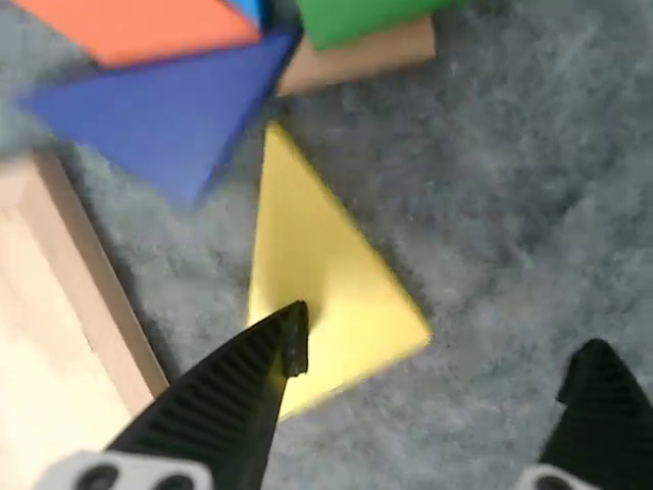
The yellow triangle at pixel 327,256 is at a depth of 11.5cm.
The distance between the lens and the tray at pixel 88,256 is 11.7cm.
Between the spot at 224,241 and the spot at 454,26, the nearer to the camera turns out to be the spot at 454,26.
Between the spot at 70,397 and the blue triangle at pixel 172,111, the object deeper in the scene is the spot at 70,397.
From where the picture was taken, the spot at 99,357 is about 12.6cm away.
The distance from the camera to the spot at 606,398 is 9.0cm.
